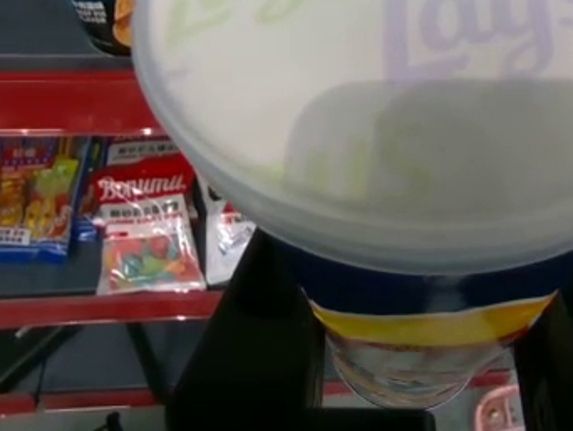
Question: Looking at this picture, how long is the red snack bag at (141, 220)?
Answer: 16.3 cm.

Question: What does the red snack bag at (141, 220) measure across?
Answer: 10.9 cm.

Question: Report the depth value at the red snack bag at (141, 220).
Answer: 68.9 cm.

